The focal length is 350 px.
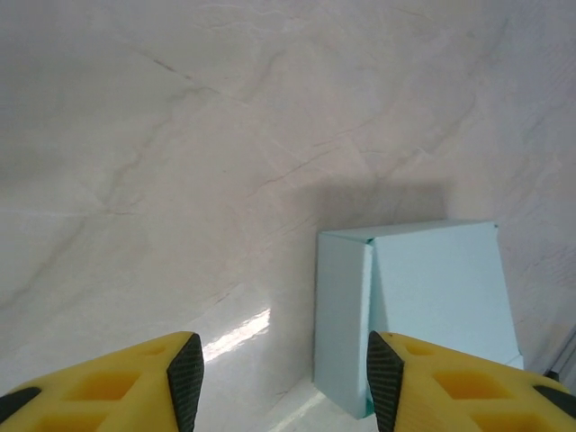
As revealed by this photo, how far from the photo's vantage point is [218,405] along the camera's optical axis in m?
0.189

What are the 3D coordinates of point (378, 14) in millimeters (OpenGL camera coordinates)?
(64, 136, -235)

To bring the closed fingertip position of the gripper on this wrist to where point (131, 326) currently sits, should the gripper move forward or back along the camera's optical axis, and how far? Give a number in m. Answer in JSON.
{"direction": "forward", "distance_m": 0.066}

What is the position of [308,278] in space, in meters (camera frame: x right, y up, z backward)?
(0.016, -0.038, -0.219)

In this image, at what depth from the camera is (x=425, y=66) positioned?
270 mm

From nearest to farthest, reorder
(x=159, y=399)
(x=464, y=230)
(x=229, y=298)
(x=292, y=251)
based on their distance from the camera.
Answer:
(x=159, y=399)
(x=229, y=298)
(x=292, y=251)
(x=464, y=230)

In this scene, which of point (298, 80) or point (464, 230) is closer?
point (298, 80)

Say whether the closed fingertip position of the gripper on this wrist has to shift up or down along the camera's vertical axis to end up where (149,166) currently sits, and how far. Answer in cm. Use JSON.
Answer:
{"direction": "up", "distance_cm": 5.8}

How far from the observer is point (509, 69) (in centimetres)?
35.5

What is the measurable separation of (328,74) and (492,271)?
18.4cm

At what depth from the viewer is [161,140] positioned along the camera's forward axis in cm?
15.9

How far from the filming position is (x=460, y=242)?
0.240m

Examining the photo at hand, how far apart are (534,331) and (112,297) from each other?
52.5 cm

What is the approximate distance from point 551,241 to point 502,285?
0.938 feet

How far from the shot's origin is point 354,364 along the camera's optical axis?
193mm

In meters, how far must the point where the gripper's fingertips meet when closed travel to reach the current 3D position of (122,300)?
0.095

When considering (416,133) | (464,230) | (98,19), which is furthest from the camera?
(416,133)

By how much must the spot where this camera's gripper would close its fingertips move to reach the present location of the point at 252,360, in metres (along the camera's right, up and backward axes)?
(-0.018, -0.046, -0.107)

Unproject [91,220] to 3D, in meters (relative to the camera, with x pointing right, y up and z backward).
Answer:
(-0.079, -0.002, -0.146)

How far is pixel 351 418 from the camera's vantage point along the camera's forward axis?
10.10 inches

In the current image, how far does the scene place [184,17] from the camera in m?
0.160

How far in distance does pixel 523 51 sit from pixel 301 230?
1.118 ft

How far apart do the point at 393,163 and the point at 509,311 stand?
0.465 ft

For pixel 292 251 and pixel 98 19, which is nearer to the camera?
pixel 98 19

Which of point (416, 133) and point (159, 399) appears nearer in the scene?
point (159, 399)

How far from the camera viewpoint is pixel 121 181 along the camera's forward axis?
15.1 cm

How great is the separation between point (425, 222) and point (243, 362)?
0.168 metres
